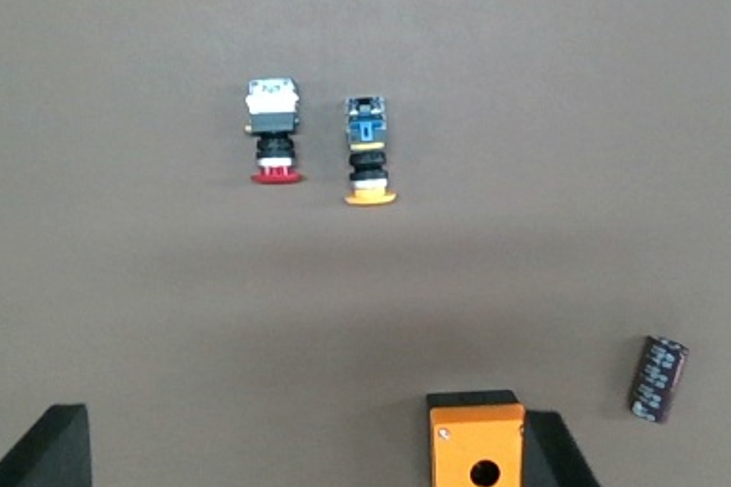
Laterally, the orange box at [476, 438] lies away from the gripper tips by 98 millimeters to the right.
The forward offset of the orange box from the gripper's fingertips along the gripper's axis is 349 millimeters.
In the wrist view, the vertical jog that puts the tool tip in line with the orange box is 183 millimeters down.
